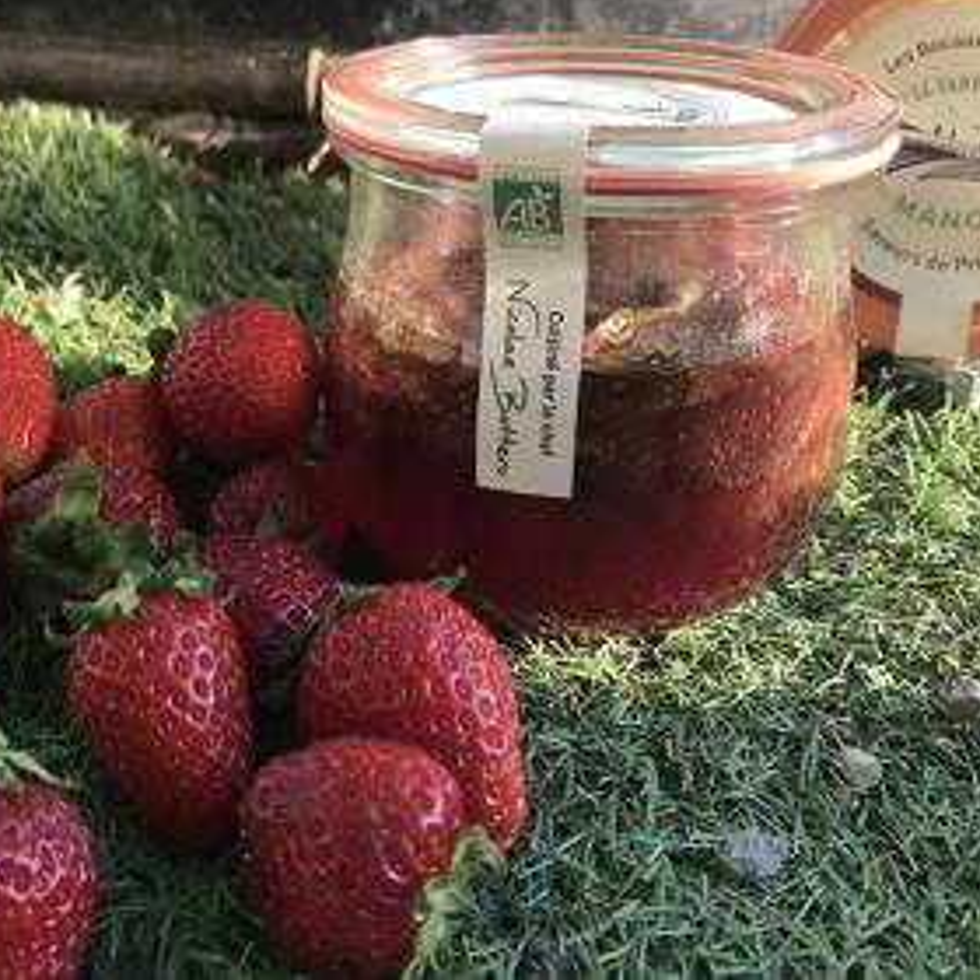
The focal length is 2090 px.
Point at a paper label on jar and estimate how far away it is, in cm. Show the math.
Position in the image: (530, 299)
Edge pixels: (526, 491), (537, 113)
Apparent span = √((537 − 526)² + (491 − 113)²) = 378 px
Physical span ≈ 5.5 cm
Depth = focal length × physical span ÷ apparent span = 2090 × 5.5 ÷ 378 = 30.4 cm
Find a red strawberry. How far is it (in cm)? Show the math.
Position in the image: (166, 701)
Edge pixels: (134, 582), (204, 845)
Apparent span = √((204 − 134)² + (845 − 582)²) = 272 px
Physical span ≈ 3.6 cm
Depth = focal length × physical span ÷ apparent span = 2090 × 3.6 ÷ 272 = 27.7 cm
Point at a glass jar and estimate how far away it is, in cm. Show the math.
Position in the image: (649, 330)
Edge pixels: (537, 631), (656, 43)
Apparent span = √((656 − 537)² + (631 − 43)²) = 600 px
Physical span ≈ 9.0 cm
Depth = focal length × physical span ÷ apparent span = 2090 × 9.0 ÷ 600 = 31.4 cm
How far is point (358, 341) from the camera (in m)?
0.328
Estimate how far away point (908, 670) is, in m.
0.336
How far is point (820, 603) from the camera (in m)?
0.354
